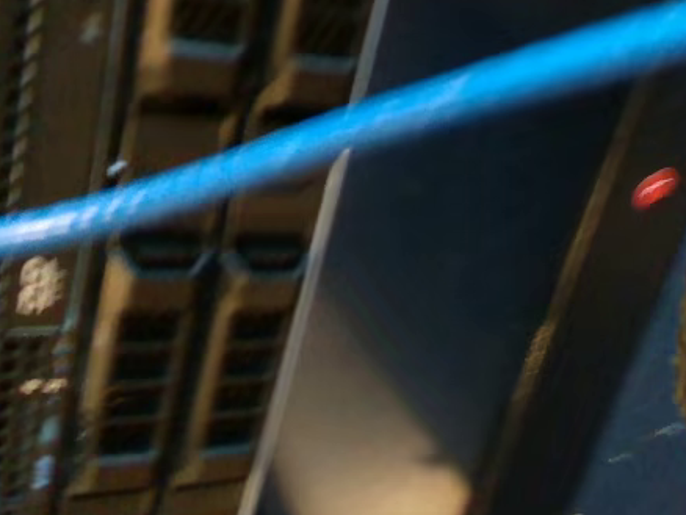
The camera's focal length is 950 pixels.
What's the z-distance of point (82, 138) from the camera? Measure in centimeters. ~21.8 centimeters.
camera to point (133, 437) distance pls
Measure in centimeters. ~26.2 centimeters.
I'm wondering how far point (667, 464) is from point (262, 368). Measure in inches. ~6.8 inches.
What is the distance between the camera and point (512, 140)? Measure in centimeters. ~35.2 centimeters.
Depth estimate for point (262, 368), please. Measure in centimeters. ~26.4 centimeters.
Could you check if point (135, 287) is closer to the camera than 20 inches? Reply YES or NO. YES.
